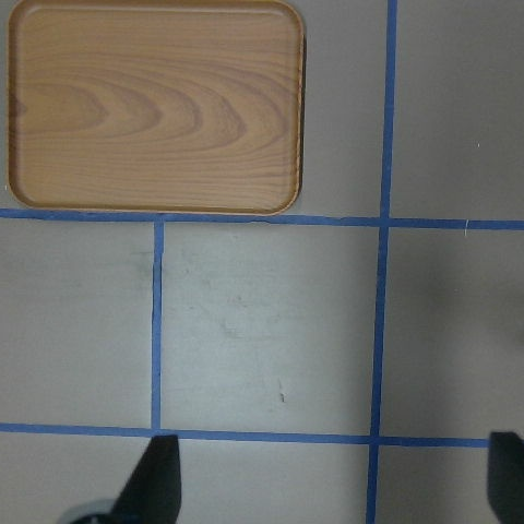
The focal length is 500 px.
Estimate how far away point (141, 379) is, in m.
0.554
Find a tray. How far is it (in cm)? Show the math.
Pixel: (151, 104)
Opposite edges: (9, 105), (302, 107)
Span in pixels = √((302 - 9)² + (107 - 105)²) = 293 px
Actual span ≈ 31.0 cm
Depth = focal length · actual span / span in pixels = 500 · 31.0 / 293 = 52.9 cm
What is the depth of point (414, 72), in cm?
52.7
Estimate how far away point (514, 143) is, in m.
0.531
